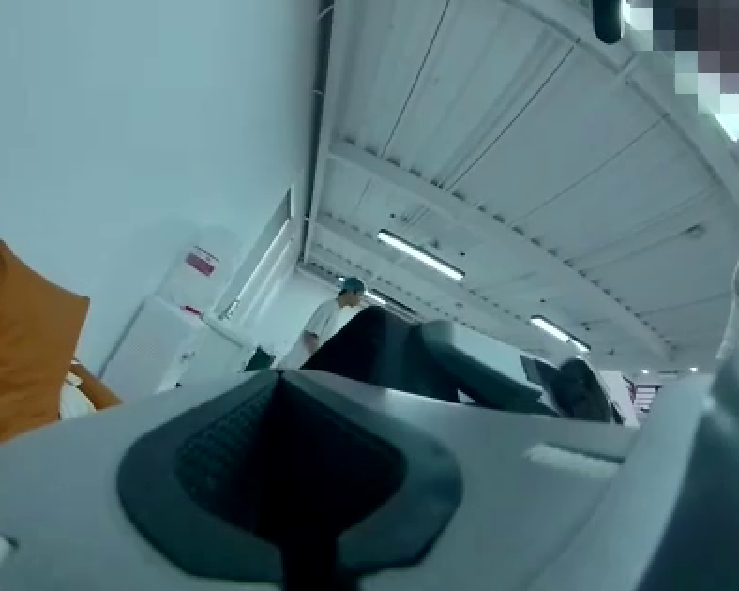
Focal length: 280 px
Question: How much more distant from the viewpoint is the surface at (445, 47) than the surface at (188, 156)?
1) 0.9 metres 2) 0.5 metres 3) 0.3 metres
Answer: 2

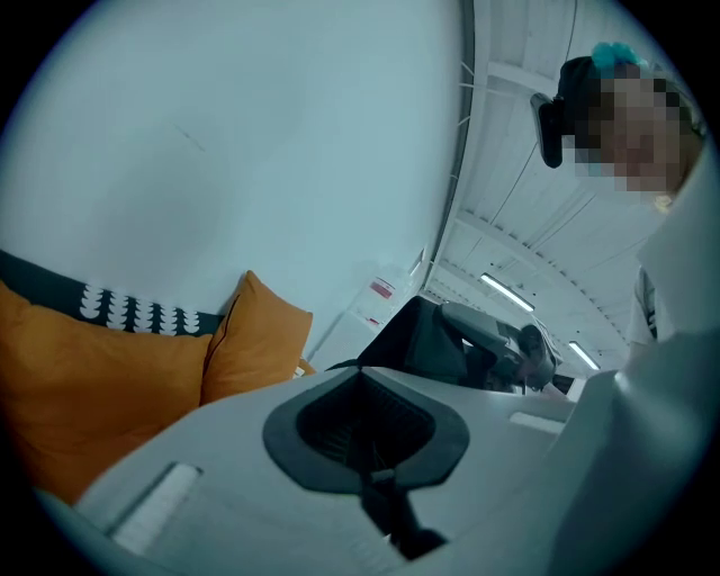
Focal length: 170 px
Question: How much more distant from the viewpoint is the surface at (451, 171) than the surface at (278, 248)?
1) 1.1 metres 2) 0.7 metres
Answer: 1

